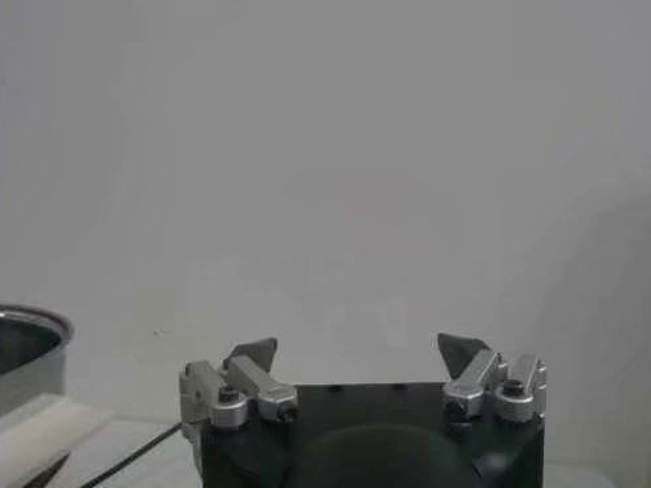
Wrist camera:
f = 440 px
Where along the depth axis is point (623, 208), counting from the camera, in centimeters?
55.9 cm.
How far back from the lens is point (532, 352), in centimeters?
58.1 cm.
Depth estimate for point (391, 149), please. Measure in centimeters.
59.4 cm.
